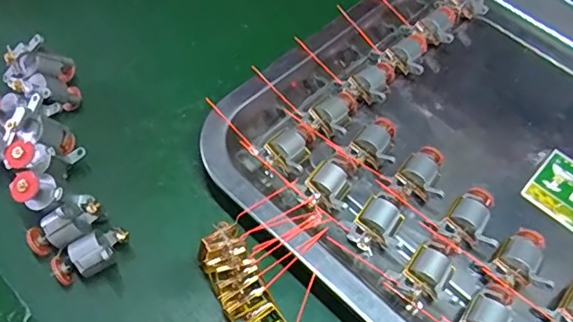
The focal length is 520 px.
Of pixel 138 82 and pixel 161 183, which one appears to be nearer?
pixel 161 183

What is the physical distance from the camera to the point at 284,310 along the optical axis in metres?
0.234

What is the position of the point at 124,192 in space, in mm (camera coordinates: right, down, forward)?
(-80, 15, 258)

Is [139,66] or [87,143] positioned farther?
[139,66]

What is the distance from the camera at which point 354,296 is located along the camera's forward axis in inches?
8.63

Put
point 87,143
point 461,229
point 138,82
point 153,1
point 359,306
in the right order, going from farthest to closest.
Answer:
point 153,1, point 138,82, point 87,143, point 461,229, point 359,306

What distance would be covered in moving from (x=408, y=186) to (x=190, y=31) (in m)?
0.166

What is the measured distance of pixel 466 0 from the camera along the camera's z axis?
13.21 inches

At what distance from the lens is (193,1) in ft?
1.115

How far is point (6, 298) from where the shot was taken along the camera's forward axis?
8.88 inches

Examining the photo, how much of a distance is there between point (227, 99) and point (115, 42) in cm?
9.2

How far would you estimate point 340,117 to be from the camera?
0.909ft

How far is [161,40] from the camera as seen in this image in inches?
12.64

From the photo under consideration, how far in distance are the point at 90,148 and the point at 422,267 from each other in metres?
0.175

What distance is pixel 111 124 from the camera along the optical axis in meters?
0.284

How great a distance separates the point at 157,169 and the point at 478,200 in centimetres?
16.0

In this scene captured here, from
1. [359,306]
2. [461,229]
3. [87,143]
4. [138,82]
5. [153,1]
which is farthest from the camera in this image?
[153,1]

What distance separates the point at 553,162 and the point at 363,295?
0.458 feet

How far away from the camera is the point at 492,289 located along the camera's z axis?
0.232m

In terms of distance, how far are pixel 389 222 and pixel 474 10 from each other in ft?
0.563

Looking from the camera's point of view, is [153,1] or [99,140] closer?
[99,140]

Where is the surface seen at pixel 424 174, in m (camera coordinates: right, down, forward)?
(0.068, 0.007, 0.258)

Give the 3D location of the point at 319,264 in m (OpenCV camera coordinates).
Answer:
(0.014, 0.045, 0.225)
